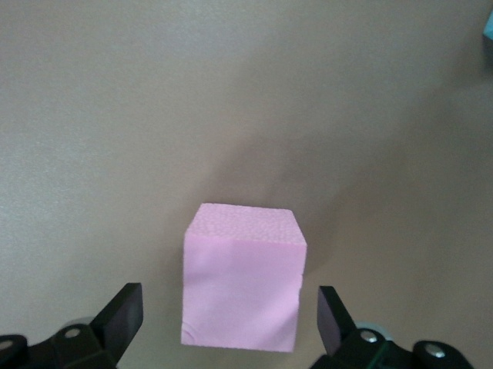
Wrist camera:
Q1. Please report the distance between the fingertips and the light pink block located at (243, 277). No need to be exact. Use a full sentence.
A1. The light pink block located at (243, 277) is located 3 cm from the end effector's fingertips.

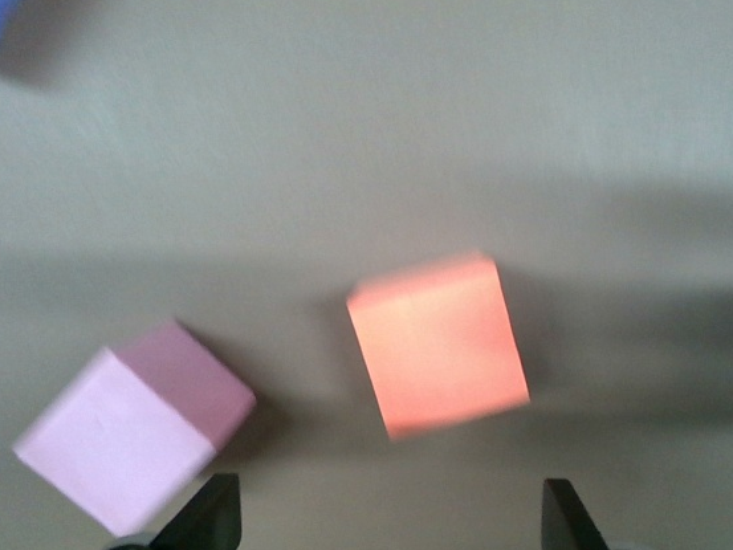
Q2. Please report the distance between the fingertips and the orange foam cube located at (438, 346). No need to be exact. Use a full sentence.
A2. The orange foam cube located at (438, 346) is located 7 cm from the end effector's fingertips.

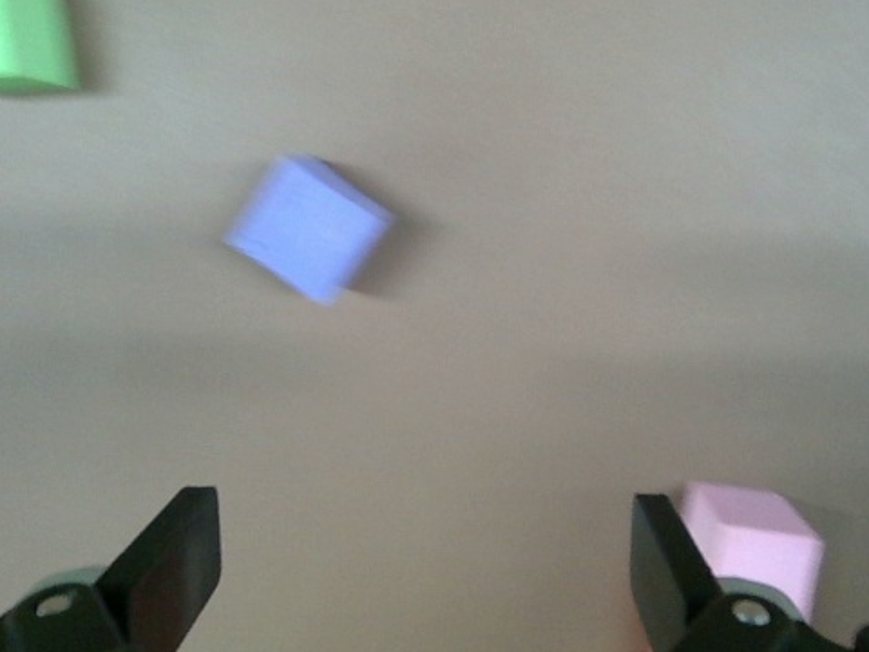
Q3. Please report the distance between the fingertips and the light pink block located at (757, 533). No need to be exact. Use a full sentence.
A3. The light pink block located at (757, 533) is located 31 cm from the end effector's fingertips.

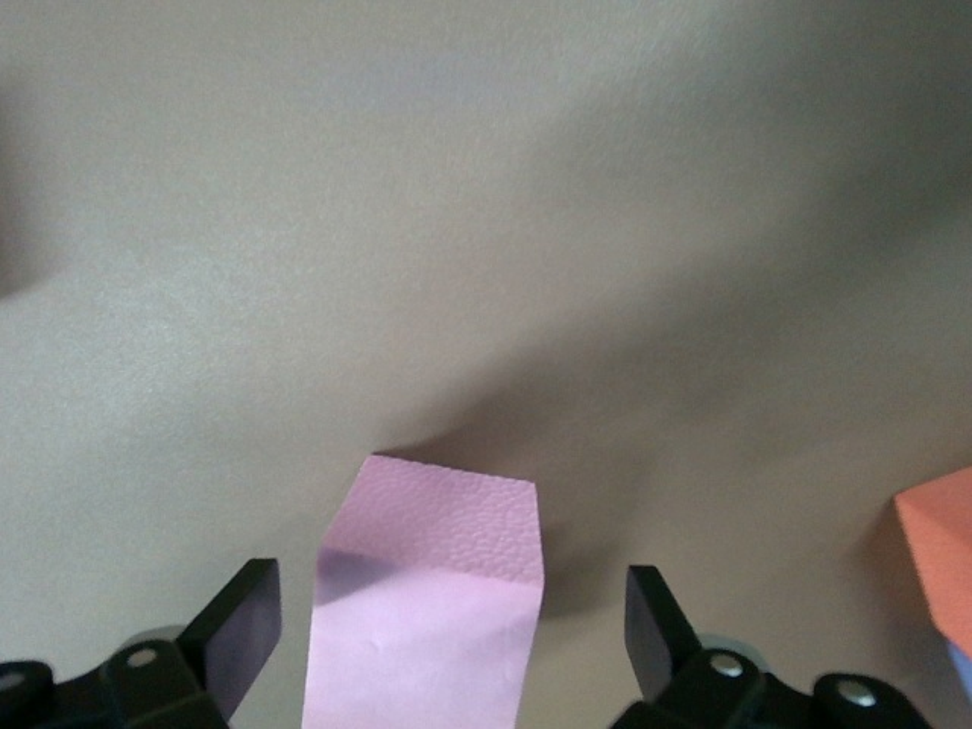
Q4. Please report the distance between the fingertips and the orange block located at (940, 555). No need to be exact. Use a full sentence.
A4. The orange block located at (940, 555) is located 15 cm from the end effector's fingertips.

